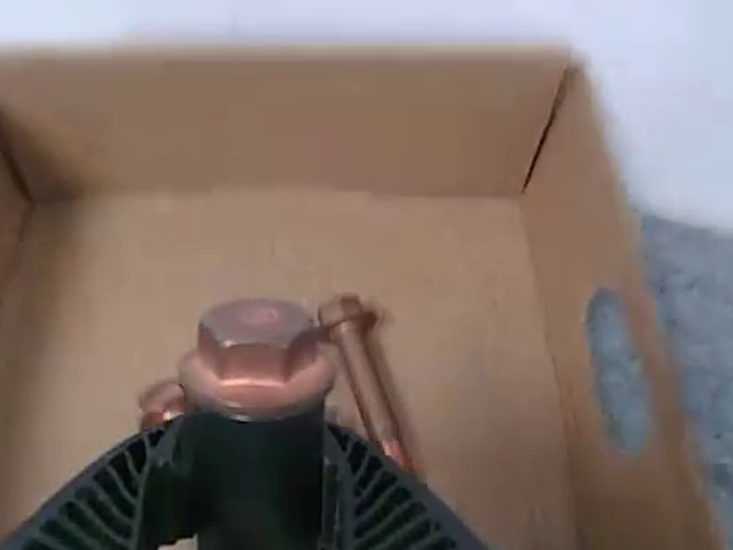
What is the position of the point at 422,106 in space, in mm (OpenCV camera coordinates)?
(18, -56, 271)

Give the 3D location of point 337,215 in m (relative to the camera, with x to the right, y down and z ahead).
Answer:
(-0.011, -0.022, 0.303)

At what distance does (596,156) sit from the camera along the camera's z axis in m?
0.25

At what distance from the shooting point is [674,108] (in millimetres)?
286

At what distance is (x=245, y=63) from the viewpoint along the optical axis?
25.6 centimetres

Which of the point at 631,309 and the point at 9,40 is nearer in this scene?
the point at 631,309

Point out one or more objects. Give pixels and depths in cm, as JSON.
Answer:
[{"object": "cardboard box", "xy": [269, 138], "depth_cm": 27.9}, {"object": "copper bolt", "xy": [256, 356], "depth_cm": 10.5}, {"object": "black sleeve", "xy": [256, 540], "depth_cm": 11.4}]

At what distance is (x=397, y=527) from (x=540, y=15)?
20.9 cm

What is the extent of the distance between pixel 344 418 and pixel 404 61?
0.12 metres

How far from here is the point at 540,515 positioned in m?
0.25

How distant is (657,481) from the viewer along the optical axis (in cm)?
20.3

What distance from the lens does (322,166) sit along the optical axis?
29.0 centimetres

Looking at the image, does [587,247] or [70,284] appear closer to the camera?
[587,247]

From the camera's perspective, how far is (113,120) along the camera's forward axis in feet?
0.88

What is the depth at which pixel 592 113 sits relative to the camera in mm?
255

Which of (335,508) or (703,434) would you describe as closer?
(335,508)

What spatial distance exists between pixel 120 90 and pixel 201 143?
0.109 feet

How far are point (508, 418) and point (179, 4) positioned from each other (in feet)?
0.62
